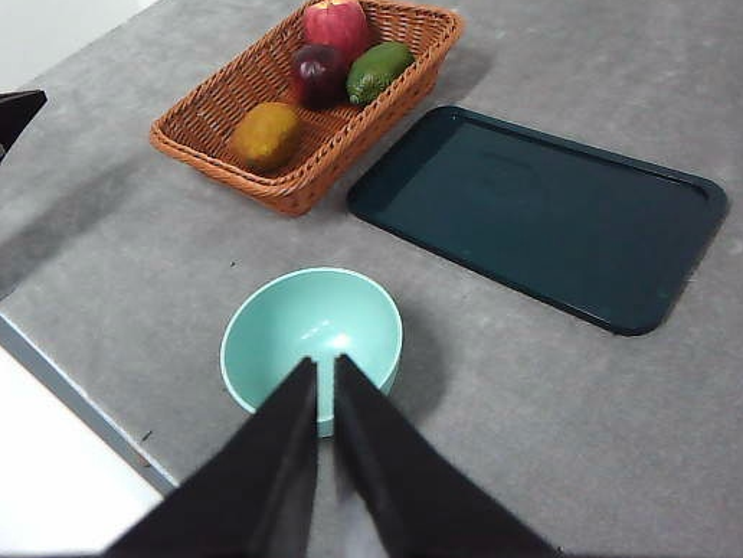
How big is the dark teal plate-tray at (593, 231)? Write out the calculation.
Actual span ≈ 26.7 cm
Edges: (398, 141), (691, 269)
Apparent span = sqrt((691 - 398)^2 + (269 - 141)^2) = 320 px
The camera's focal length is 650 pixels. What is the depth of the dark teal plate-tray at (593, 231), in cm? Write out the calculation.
Depth = focal length * actual span / apparent span = 650 * 26.7 / 320 = 54.2 cm
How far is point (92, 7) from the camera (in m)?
1.465
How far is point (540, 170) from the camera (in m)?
0.555
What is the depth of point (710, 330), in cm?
42.8
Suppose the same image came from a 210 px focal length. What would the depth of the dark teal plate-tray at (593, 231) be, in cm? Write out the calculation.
Depth = focal length * actual span / apparent span = 210 * 26.7 / 320 = 17.5 cm
